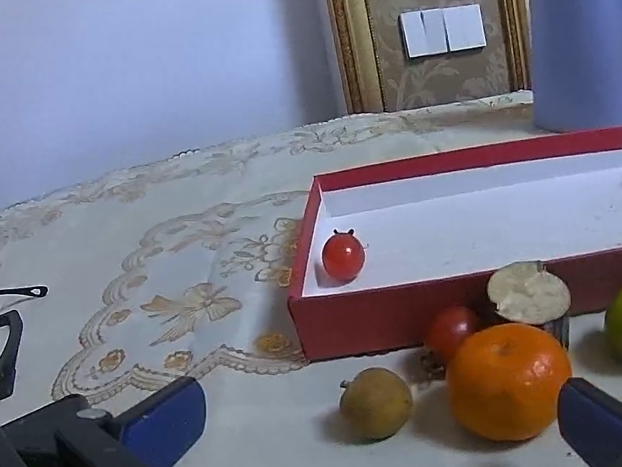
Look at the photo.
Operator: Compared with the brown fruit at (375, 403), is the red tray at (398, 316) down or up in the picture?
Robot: up
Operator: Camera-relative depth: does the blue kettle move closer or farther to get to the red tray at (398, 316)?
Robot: closer
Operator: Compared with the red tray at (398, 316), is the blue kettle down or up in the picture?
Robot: up
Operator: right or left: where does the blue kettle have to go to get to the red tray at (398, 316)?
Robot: left
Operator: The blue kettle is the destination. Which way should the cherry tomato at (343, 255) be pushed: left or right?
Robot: right
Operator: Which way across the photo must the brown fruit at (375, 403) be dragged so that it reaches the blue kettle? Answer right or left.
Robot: right
